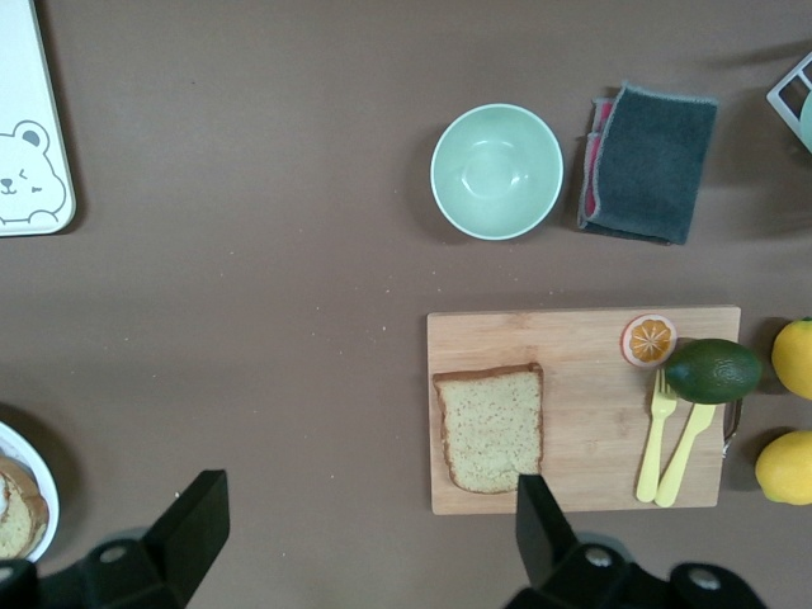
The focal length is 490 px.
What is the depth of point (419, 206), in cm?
50.3
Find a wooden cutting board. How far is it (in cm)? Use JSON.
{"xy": [596, 393], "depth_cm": 53.1}
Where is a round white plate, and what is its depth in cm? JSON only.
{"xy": [15, 447], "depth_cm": 55.5}
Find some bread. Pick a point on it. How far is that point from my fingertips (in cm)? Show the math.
Where the fingertips would meet: at (376, 485), depth ≈ 16.4 cm
Bread: at (489, 406), depth ≈ 52.2 cm
Ahead = object depth − fingertip depth = 52.2 − 16.4 = 35.8 cm
Right of the fingertips ≈ 9.6 cm
Down from the fingertips ≈ 4.6 cm
Straight-line distance = √(ahead² + right² + down²) = √(35.8² + 9.6² + 4.6²) = 37.3 cm
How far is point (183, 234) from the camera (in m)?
0.513
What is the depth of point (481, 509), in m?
0.566
